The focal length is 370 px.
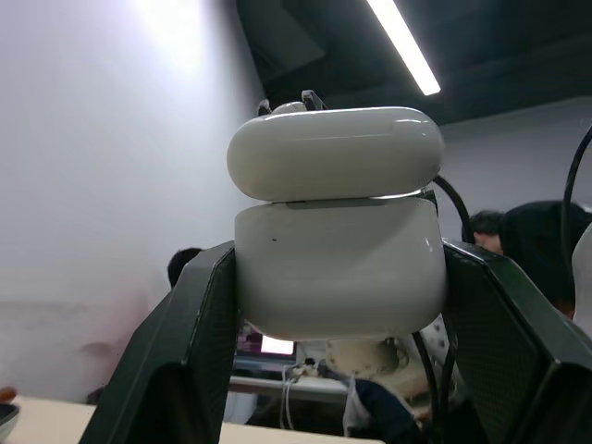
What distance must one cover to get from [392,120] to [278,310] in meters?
0.05

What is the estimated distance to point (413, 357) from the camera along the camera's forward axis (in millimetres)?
259

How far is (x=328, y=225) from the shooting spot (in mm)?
88

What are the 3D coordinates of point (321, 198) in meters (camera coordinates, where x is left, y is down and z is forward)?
(-0.006, -0.006, 0.090)

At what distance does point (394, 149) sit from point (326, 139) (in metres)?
0.02

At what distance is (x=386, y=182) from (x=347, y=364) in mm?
184

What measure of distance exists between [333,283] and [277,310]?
1.5 centimetres

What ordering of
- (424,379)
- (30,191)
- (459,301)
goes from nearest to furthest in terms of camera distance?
1. (459,301)
2. (424,379)
3. (30,191)

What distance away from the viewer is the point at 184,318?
6.5 centimetres

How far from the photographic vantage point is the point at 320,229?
0.09 meters

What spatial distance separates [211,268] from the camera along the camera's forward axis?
8.0 cm

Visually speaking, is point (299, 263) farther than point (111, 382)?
Yes

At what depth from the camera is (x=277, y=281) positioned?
0.285ft

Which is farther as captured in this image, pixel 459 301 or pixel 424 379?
pixel 424 379

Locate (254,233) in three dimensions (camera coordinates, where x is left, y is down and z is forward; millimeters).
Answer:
(10, 3, 90)

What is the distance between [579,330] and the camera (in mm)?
61

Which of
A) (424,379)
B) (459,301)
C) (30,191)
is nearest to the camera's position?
(459,301)

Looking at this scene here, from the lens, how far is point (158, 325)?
0.211ft

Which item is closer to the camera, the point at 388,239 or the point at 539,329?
the point at 539,329

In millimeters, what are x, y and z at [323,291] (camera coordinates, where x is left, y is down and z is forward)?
(-6, 16, 86)

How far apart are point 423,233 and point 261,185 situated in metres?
0.04

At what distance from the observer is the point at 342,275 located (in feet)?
0.28
